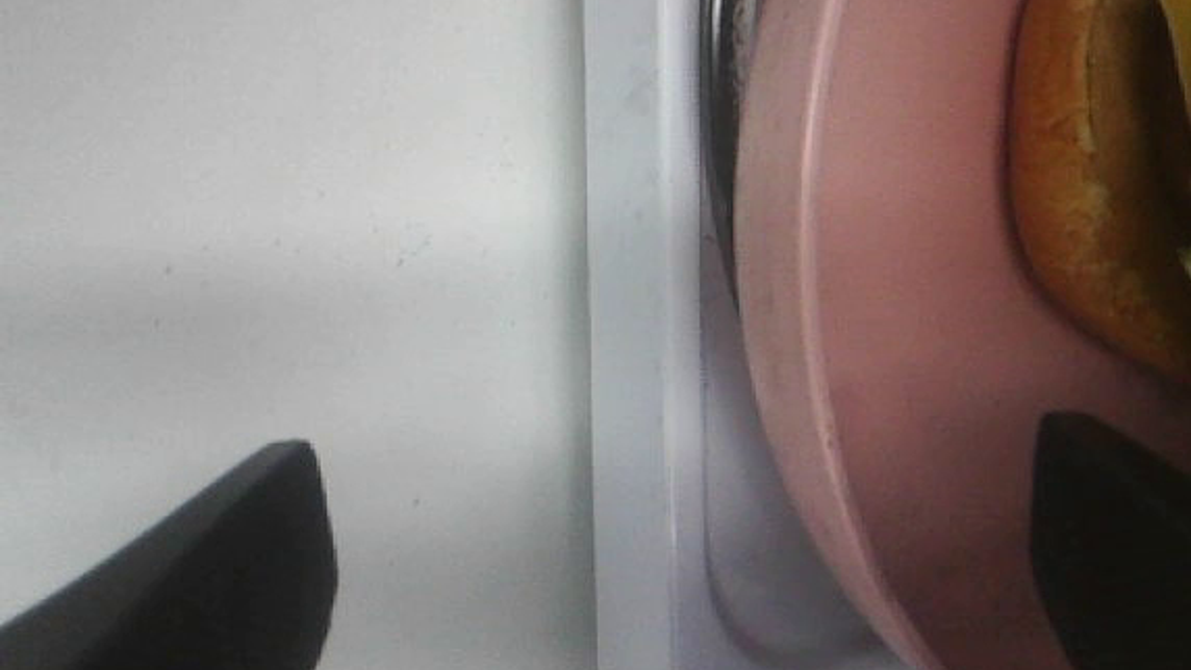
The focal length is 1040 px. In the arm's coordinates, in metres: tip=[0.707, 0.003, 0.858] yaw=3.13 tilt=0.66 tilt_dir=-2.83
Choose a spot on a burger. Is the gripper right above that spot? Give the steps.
Burger: pixel (1135, 165)
Where the gripper would land: (363, 326)
Gap right in the picture ≈ 0.113 m
Gap up in the picture ≈ 0.031 m
Picture right, in the arm's axes = (cos(yaw), sin(yaw)) = (cos(3.13), sin(3.13)) = (-1.000, 0.012)
Picture up, in the arm's axes = (-sin(yaw), cos(yaw)) = (-0.012, -1.000)
Move = gap right × picture right + gap up × picture up = 0.113 × (-1.000, 0.012) + 0.031 × (-0.012, -1.000) = (-0.113, -0.030) m
New position = tip + move = (0.707, 0.003) + (-0.113, -0.030) = (0.594, -0.027) m
Distance to move = √((-0.113)² + (-0.030)²) = 0.117 m
Lined up (within 0.02 m)? 0.117 ≥ 0.02, so no
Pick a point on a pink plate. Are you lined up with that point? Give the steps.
Pink plate: pixel (917, 290)
Where the gripper would land: (363, 326)
Gap right in the picture ≈ 0.089 m
Gap up in the picture ≈ 0.006 m
Picture right, in the arm's axes = (cos(yaw), sin(yaw)) = (cos(3.13), sin(3.13)) = (-1.000, 0.012)
Picture up, in the arm's axes = (-sin(yaw), cos(yaw)) = (-0.012, -1.000)
Move = gap right × picture right + gap up × picture up = 0.089 × (-1.000, 0.012) + 0.006 × (-0.012, -1.000) = (-0.089, -0.005) m
New position = tip + move = (0.707, 0.003) + (-0.089, -0.005) = (0.618, -0.002) m
Distance to move = √((-0.089)² + (-0.005)²) = 0.089 m
Lined up (within 0.02 m)? 0.089 ≥ 0.02, so no
